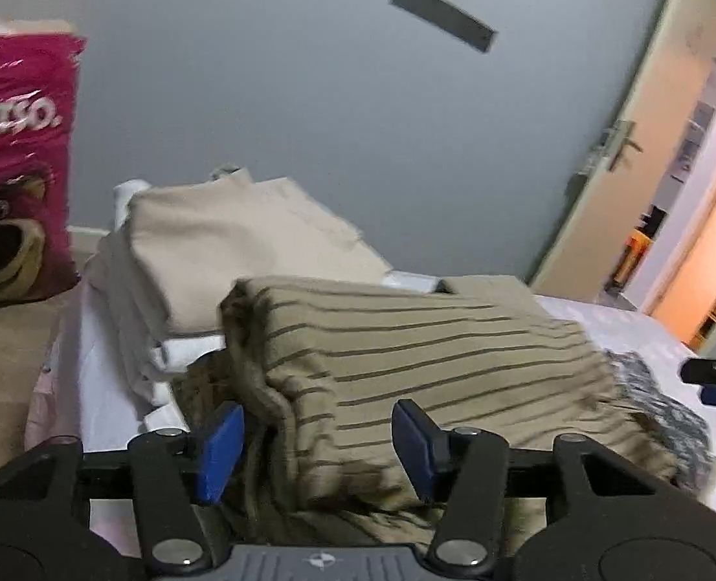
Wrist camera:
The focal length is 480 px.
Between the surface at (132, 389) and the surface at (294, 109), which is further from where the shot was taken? The surface at (294, 109).
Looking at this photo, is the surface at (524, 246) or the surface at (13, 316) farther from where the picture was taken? The surface at (524, 246).
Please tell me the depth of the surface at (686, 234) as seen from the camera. ~321.3 cm.
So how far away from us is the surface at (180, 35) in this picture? ~109.8 cm.
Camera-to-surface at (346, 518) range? ~15.3 cm.
